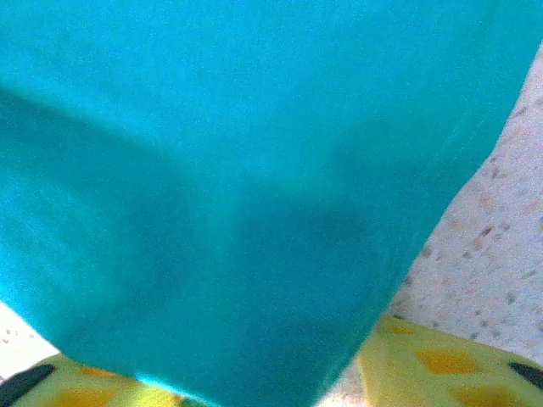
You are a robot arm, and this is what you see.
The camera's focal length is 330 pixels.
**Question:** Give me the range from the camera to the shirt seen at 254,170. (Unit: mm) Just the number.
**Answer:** 95

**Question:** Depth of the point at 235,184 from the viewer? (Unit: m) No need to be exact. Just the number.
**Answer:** 0.09

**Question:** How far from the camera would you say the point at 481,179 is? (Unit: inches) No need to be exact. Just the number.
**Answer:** 4

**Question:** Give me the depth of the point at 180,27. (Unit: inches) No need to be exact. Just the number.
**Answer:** 4

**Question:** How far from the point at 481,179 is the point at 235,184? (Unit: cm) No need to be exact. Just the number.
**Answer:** 7

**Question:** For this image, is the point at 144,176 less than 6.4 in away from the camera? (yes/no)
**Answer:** yes

